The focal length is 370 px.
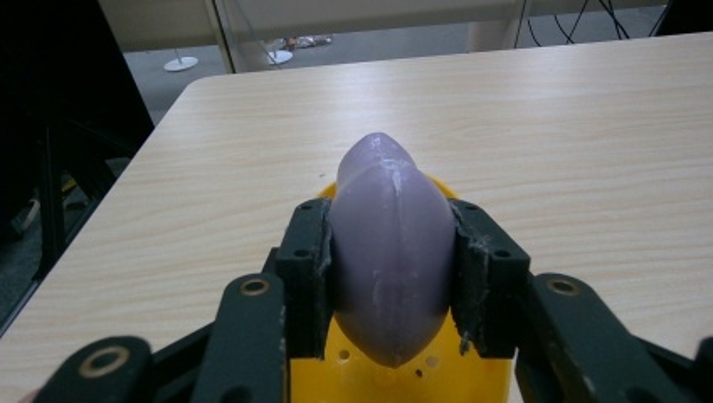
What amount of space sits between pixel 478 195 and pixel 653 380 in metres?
0.192

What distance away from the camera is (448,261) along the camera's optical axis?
0.086 meters

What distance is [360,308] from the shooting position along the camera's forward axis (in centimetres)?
8.2

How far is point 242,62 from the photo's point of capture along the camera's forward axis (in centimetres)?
181.8

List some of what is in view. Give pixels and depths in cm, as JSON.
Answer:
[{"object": "yellow perforated plate", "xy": [396, 378], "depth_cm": 14.8}]

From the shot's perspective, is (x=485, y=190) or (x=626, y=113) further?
(x=626, y=113)

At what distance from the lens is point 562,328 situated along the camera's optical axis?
5.8 cm

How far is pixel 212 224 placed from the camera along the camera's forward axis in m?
0.230

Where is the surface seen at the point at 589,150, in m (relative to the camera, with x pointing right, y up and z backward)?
(0.171, 0.038, -0.267)

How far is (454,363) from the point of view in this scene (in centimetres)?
14.5

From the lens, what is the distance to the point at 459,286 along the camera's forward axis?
0.086m

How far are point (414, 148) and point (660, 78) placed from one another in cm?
27.0

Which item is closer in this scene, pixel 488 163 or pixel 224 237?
pixel 224 237

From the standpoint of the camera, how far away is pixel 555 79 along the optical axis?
0.359 metres

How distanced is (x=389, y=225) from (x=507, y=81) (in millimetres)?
339

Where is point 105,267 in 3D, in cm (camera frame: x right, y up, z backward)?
(-14.4, -3.8, -20.8)

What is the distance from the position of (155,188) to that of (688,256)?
0.330 metres

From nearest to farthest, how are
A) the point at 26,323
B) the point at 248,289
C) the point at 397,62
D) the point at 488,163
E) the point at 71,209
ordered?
1. the point at 248,289
2. the point at 26,323
3. the point at 488,163
4. the point at 397,62
5. the point at 71,209
